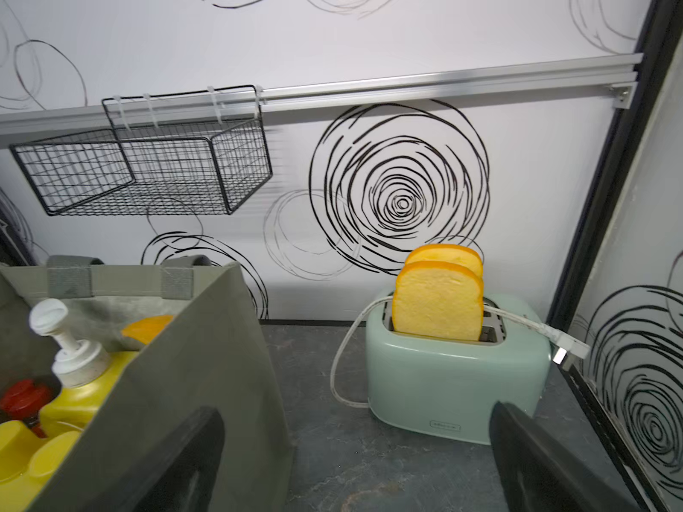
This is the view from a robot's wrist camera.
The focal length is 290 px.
Compute the norm of the vector from the surface at <567, 494> to the surface at <268, 487>.
a: 8.3 inches b: 14.1 inches c: 23.9 inches d: 40.5 inches
b
Guess how far the surface at <497, 269> is from the lens.
a: 13.6 inches b: 21.3 inches
b
What's the camera depth reading for the surface at <567, 494>?
a: 0.5 inches b: 2.4 inches c: 1.1 inches
b
Seen from the camera, which is farther off, the surface at <555, 488> or the surface at <642, 400>?
a: the surface at <642, 400> b: the surface at <555, 488>
a
depth of the surface at <129, 180>
a: 21.4 inches b: 37.9 inches
a
How far away from the viewer does the surface at <561, 418> sit?
a: 127.6 inches b: 63.8 inches c: 15.9 inches d: 31.9 inches
c
